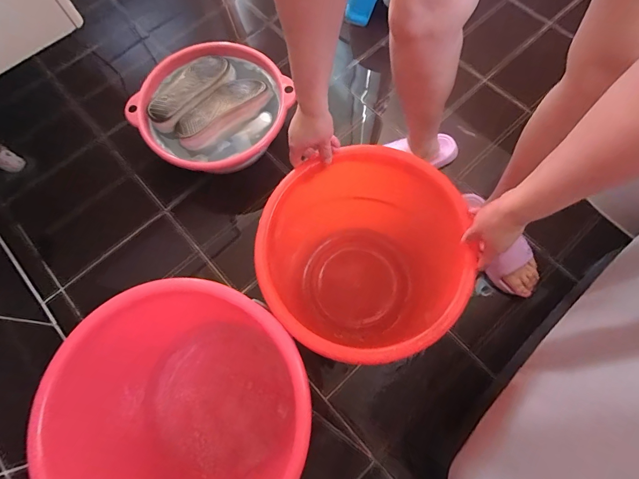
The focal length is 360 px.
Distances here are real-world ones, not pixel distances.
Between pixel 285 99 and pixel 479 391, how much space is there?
2.570 ft

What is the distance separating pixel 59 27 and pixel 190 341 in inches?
25.36

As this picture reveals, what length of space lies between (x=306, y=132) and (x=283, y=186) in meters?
0.112

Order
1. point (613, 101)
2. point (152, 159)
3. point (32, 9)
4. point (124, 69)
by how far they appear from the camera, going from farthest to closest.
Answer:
point (124, 69) > point (152, 159) > point (32, 9) > point (613, 101)

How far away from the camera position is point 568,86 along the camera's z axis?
0.511m

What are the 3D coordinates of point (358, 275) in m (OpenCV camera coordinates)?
(0.092, 0.085, 0.841)

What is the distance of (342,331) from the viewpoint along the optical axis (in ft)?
2.611

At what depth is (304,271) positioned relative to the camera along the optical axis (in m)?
0.833

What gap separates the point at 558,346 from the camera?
0.538m

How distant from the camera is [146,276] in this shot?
1.224 meters

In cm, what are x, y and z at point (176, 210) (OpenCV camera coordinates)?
(-36.8, -7.5, 91.4)

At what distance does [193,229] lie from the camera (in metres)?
0.948

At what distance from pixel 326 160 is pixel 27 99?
93.7 cm

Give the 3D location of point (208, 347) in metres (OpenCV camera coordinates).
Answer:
(-0.237, 0.230, 0.756)

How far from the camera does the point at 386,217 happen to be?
2.846ft

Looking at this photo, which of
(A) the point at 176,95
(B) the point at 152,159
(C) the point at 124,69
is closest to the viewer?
(A) the point at 176,95

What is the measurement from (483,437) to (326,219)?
1.737 ft

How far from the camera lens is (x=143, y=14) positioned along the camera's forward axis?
4.236 feet

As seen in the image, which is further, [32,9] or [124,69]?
[124,69]

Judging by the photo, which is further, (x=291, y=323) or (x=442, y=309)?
(x=442, y=309)

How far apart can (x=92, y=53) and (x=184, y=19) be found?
0.398m

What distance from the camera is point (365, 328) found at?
79.2 cm

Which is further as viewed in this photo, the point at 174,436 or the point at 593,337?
the point at 174,436
